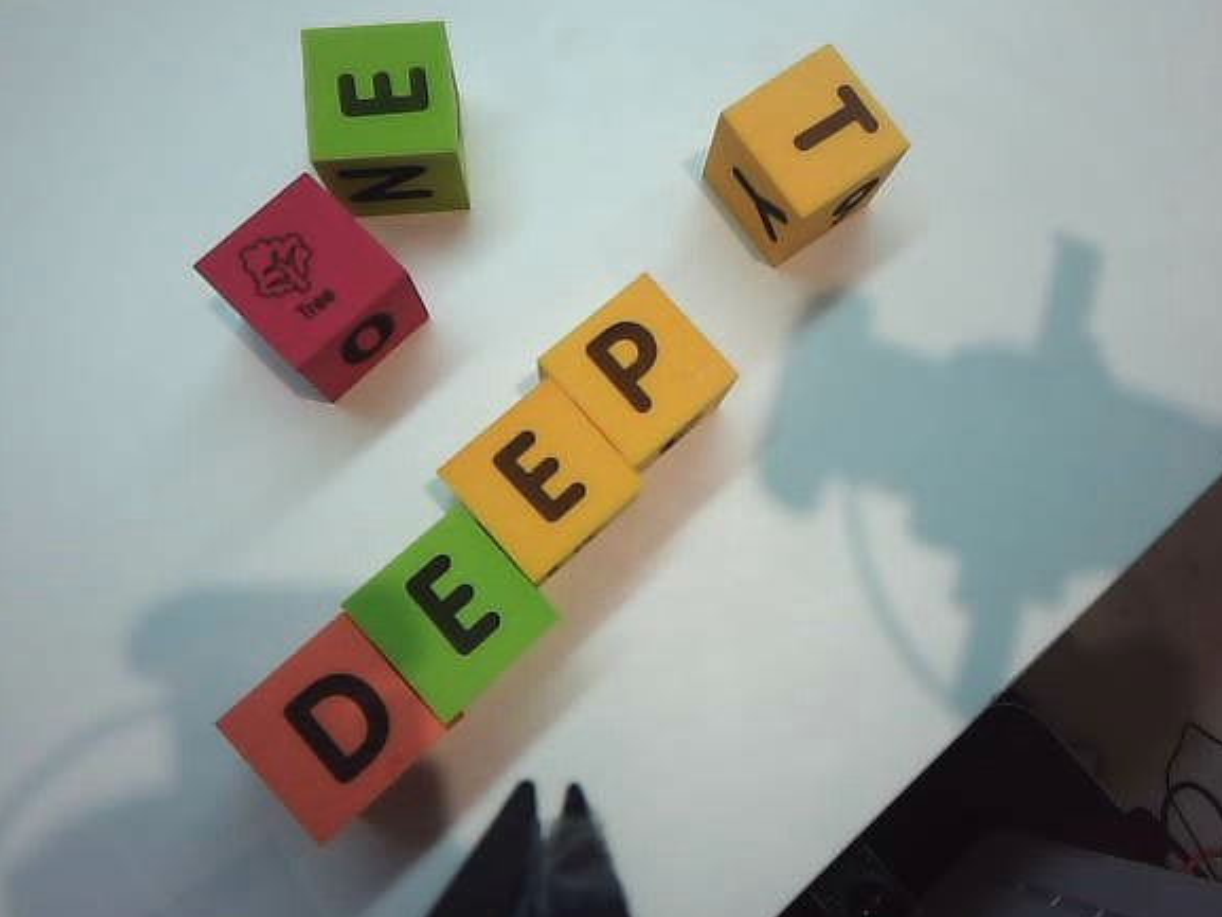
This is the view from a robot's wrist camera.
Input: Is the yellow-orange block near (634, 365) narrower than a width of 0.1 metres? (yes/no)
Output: yes
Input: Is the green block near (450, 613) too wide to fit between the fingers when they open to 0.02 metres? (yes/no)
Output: yes
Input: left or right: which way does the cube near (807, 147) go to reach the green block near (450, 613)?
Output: left
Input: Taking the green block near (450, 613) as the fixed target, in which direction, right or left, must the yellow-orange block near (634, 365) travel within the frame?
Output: left
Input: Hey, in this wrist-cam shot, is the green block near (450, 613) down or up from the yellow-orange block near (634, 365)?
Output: down
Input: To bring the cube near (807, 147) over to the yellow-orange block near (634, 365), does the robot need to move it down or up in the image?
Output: down
